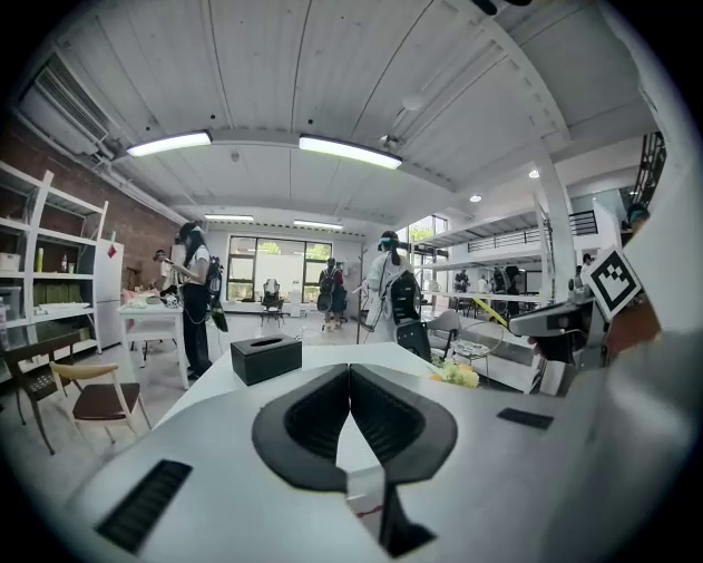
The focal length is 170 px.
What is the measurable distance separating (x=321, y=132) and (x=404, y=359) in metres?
2.435

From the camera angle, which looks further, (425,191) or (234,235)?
(234,235)

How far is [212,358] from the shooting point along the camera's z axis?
180.4cm

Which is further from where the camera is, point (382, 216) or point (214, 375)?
point (382, 216)

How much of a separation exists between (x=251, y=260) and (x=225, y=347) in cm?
304.7

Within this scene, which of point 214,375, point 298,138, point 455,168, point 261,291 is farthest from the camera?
point 261,291

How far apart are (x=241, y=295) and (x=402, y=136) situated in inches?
210.79

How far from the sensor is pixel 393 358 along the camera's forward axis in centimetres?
67.3

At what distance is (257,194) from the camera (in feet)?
9.902

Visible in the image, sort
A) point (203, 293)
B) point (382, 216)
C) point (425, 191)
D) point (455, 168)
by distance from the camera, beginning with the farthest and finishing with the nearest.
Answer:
point (382, 216), point (425, 191), point (455, 168), point (203, 293)

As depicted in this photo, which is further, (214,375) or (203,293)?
(203,293)

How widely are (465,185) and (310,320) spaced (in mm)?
4747

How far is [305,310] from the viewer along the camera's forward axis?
5.193 metres

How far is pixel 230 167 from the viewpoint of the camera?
6.819 ft

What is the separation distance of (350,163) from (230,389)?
111.17 inches

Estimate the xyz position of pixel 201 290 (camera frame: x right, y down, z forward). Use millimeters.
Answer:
(-1474, 84, 1320)

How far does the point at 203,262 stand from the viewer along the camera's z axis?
51.58 inches

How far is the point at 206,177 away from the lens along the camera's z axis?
7.140 feet

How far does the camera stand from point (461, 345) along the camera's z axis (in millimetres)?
1565

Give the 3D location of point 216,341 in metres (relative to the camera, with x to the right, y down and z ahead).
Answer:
(-2.345, 1.047, 2.363)

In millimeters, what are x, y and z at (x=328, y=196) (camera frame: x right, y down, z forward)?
(-483, -1761, 3253)

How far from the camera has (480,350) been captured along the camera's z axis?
1372mm

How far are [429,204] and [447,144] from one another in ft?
5.000
